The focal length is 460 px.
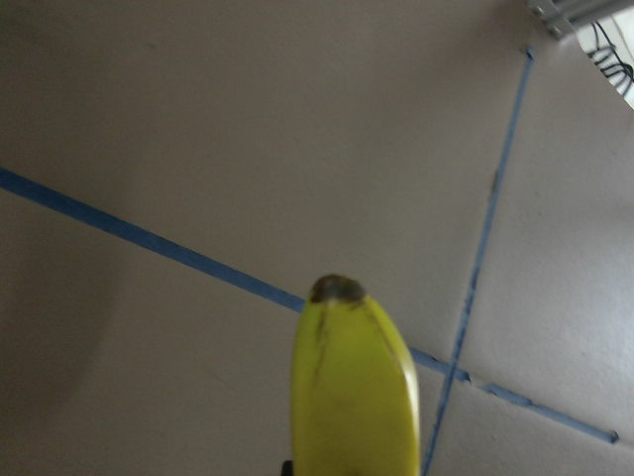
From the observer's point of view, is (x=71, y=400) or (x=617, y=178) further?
(x=617, y=178)

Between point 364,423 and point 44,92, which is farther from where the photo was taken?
point 44,92

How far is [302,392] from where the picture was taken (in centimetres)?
16.3

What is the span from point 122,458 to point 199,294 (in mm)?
105

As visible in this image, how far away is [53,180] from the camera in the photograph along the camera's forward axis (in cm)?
25.4

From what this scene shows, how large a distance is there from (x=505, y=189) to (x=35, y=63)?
0.400m

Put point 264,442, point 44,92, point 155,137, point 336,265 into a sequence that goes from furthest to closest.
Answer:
1. point 336,265
2. point 264,442
3. point 155,137
4. point 44,92

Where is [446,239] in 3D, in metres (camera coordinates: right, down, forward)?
(0.115, -0.001, 0.412)

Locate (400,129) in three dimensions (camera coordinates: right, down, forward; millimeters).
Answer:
(70, -93, 386)

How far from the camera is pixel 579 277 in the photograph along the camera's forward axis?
52.0 centimetres

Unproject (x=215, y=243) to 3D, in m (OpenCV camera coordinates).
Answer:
(-0.067, 0.002, 0.302)

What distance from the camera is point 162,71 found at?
0.937ft

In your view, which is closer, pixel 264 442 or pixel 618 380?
pixel 264 442

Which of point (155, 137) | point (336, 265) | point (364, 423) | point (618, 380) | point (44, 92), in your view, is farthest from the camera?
point (618, 380)

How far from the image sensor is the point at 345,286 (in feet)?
0.583

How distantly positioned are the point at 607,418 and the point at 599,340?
96 mm

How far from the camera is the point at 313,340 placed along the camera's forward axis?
166 mm

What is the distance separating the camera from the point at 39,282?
0.250m

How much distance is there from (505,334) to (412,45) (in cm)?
28.5

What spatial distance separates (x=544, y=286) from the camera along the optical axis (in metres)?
0.486

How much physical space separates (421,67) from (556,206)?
0.743 feet

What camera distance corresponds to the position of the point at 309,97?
0.341 m

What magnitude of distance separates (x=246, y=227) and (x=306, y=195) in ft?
0.174
